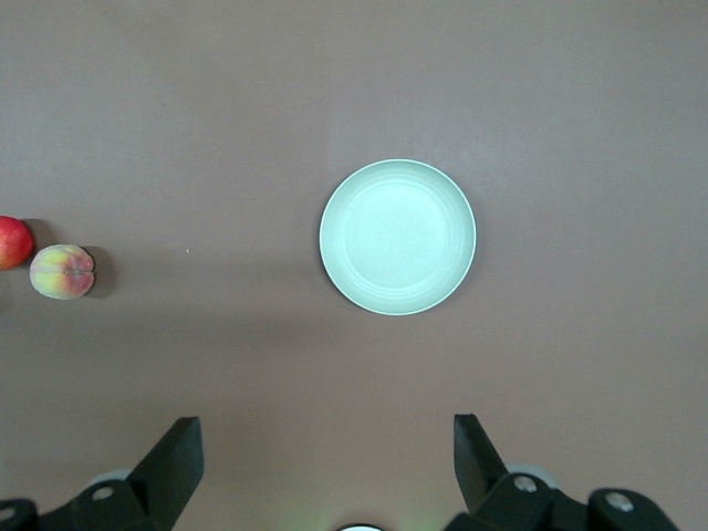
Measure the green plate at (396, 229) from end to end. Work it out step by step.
Actual size ≈ 22.3 cm
Opposite edges: (397, 159), (397, 314)
Apparent size = 314 - 159 = 155 px
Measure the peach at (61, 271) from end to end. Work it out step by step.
Actual size ≈ 7.7 cm
Opposite edges: (61, 245), (61, 299)
Apparent size = 299 - 245 = 54 px
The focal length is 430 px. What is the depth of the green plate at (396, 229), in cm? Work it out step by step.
Depth = focal length * actual size / apparent size = 430 * 22.3 / 155 = 61.9 cm
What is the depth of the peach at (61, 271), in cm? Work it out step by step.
Depth = focal length * actual size / apparent size = 430 * 7.7 / 54 = 61.3 cm
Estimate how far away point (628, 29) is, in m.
0.581
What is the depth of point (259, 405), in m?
0.678
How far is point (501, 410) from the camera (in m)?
0.668
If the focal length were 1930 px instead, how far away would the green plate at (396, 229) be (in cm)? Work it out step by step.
Depth = focal length * actual size / apparent size = 1930 * 22.3 / 155 = 277.7 cm
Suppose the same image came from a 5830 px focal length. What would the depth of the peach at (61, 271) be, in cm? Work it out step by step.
Depth = focal length * actual size / apparent size = 5830 * 7.7 / 54 = 831.3 cm
